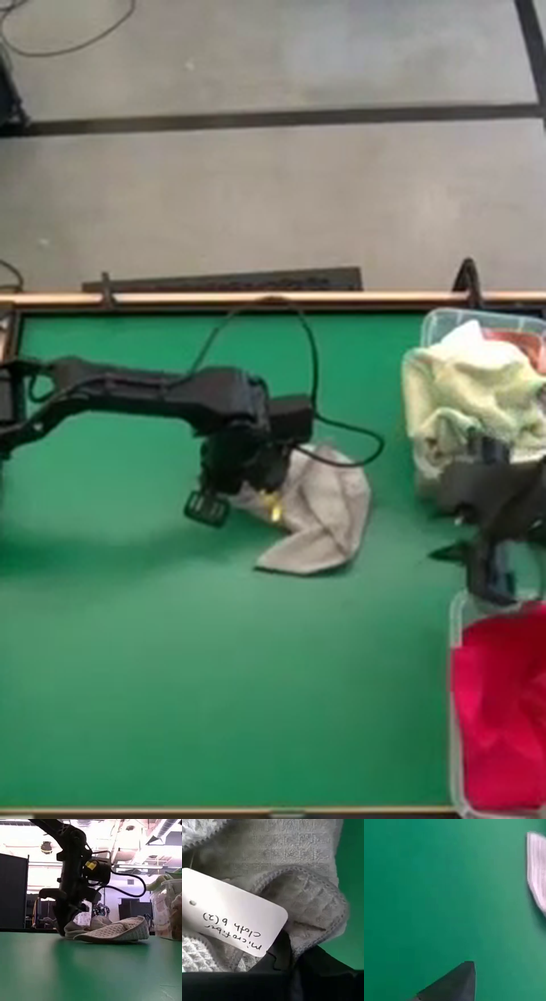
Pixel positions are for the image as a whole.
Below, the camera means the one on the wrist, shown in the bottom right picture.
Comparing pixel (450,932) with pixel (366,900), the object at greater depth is pixel (366,900).
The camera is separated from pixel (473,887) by 14.3 in.
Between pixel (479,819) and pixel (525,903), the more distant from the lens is pixel (479,819).
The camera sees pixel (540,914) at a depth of 12.6 in.
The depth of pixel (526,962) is 11.9 in.
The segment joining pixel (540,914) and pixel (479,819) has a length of 6.8 in.
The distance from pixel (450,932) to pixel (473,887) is 2.7 in.
